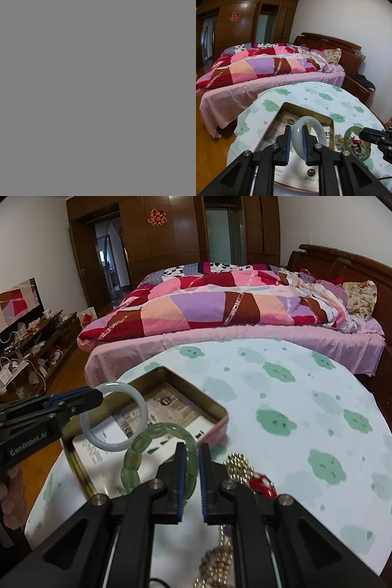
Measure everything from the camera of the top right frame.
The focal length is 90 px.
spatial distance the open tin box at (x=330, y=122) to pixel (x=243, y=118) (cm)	28
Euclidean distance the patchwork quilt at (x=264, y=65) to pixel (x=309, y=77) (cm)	49
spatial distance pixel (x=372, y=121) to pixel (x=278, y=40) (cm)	339
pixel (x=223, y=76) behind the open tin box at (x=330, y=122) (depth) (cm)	30
